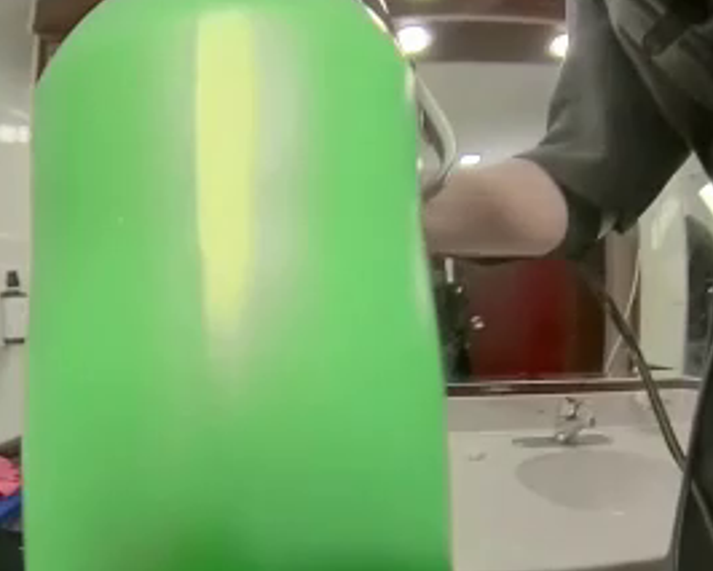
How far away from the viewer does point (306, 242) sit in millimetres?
59 millimetres
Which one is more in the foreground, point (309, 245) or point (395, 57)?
point (309, 245)
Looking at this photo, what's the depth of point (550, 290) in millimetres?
2653 millimetres
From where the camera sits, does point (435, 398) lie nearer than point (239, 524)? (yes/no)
no
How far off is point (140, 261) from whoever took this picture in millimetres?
51 millimetres
